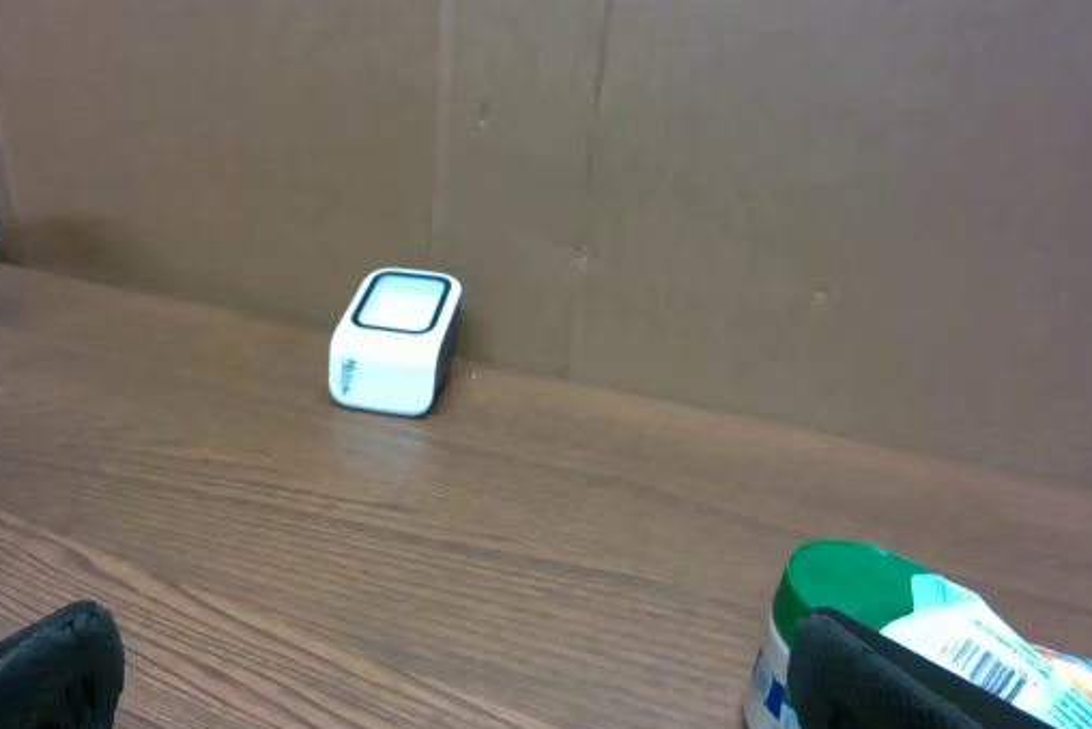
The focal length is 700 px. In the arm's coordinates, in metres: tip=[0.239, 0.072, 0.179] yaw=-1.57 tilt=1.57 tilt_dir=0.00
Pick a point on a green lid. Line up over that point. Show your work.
Green lid: at (845, 577)
Where the gripper would land: below the image
Offset right in the image ≈ 0.159 m
Offset up in the image ≈ 0.148 m
Image right, in the arm's axes = (cos(yaw), sin(yaw)) = (cos(-1.57), sin(-1.57)) = (0.001, -1.000)
Image up, in the arm's axes = (-sin(yaw), cos(yaw)) = (1.000, 0.001)
Move = offset right × image right + offset up × image up = 0.159 × (0.001, -1.000) + 0.148 × (1.000, 0.001) = (0.148, -0.159) m
Goal = tip + move = (0.239, 0.072) + (0.148, -0.159) = (0.387, -0.087) m
Length of the move = √(0.148² + (-0.159)²) = 0.217 m
Lined up to begin with (within 0.02 m)? 0.217 ≥ 0.02, so no
